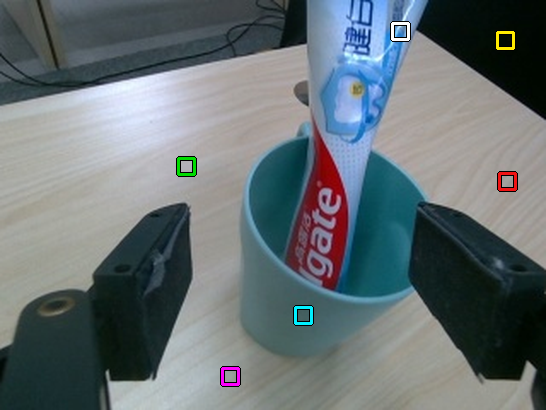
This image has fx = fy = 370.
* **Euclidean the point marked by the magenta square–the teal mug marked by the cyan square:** 7.7 cm
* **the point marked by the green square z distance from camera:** 29.0 cm
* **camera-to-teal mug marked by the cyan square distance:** 15.5 cm
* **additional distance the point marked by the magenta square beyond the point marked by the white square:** 6.7 cm
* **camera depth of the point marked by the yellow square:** 57.5 cm
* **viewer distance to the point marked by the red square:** 36.0 cm
